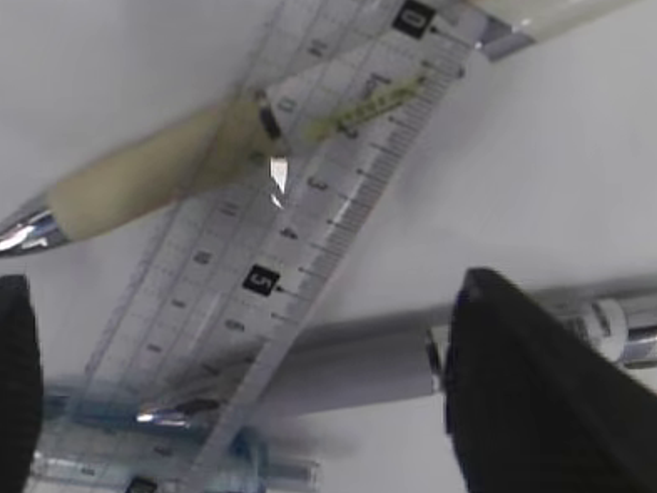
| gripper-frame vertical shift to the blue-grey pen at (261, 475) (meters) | 0.052 down |
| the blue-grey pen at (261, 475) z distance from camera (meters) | 0.157 |
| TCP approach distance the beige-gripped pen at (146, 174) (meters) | 0.017 |
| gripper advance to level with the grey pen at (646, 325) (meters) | 0.018 |
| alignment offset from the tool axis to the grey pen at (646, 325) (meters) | 0.073 right, 0.020 down |
